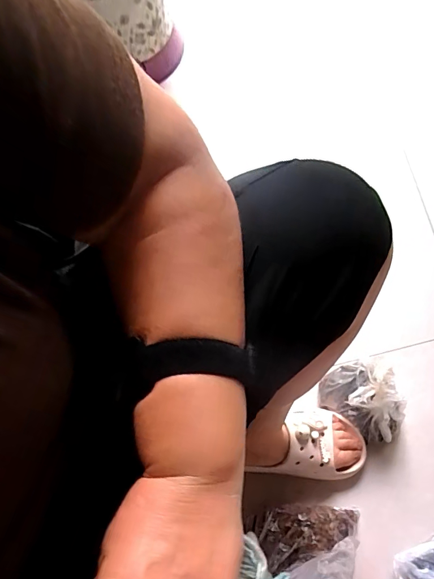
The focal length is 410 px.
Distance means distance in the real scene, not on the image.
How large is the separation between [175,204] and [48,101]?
7.1 cm

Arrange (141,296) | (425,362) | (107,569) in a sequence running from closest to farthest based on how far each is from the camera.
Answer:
(107,569)
(141,296)
(425,362)

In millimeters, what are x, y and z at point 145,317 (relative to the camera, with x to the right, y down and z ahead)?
(-37, 20, 242)

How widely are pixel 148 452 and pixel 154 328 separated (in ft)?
0.22

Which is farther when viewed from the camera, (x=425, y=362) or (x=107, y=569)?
(x=425, y=362)

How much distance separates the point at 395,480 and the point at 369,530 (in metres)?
0.09

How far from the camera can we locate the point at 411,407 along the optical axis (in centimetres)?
58.9

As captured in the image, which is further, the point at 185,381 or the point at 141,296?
the point at 141,296

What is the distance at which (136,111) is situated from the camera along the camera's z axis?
0.24 metres

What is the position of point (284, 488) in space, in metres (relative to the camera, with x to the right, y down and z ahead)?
(0.100, 0.307, 0.567)

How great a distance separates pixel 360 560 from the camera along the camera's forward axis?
49.2 cm

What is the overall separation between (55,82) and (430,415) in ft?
2.01

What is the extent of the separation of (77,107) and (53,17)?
33 mm

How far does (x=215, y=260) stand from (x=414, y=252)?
1.831 ft

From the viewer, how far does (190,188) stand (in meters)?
0.26

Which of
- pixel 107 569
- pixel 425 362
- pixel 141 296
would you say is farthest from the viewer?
pixel 425 362

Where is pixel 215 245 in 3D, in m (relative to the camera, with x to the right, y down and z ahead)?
(0.002, -0.020, 0.254)

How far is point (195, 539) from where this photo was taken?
19.4 cm

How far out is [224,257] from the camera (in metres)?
0.26

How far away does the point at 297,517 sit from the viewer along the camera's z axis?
0.50m

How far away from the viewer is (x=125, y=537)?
196 millimetres

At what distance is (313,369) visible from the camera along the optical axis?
0.34 meters
